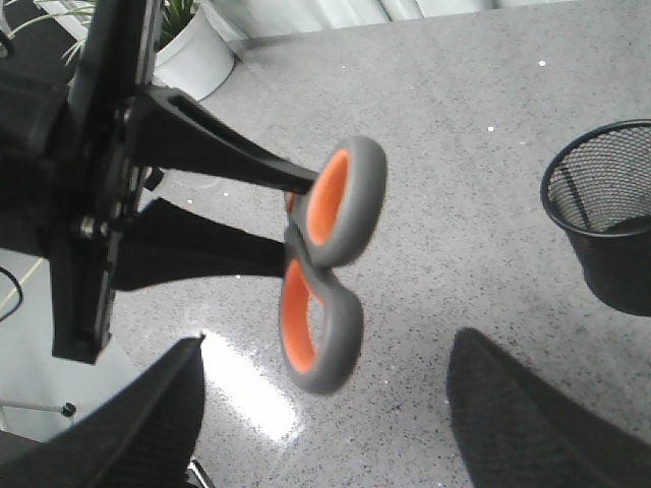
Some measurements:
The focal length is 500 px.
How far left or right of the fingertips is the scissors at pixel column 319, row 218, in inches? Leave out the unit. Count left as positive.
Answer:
0.1
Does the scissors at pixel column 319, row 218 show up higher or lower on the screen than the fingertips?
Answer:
Higher.
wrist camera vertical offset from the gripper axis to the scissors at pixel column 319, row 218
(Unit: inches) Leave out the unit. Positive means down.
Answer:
-0.7
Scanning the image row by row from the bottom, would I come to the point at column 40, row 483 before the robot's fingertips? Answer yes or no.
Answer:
Yes.
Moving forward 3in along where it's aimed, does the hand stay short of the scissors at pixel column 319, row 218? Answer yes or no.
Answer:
No.
